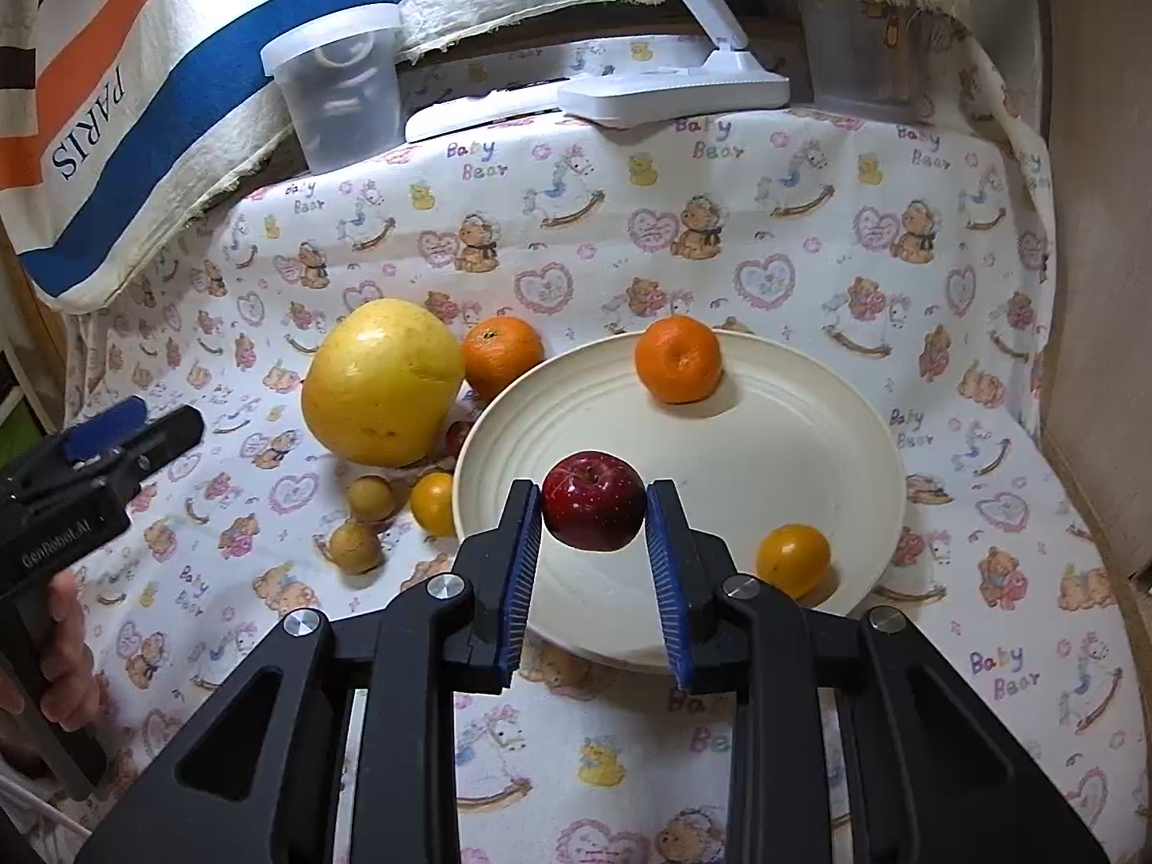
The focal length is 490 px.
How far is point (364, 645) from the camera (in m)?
0.07
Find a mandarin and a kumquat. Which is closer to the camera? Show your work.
Mandarin: at (677, 358), depth: about 24.1 cm
Kumquat: at (793, 557), depth: about 14.9 cm
Depths: 14.9 < 24.1
Closer to the camera: kumquat
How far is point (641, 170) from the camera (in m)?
0.25
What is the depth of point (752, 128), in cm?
22.9
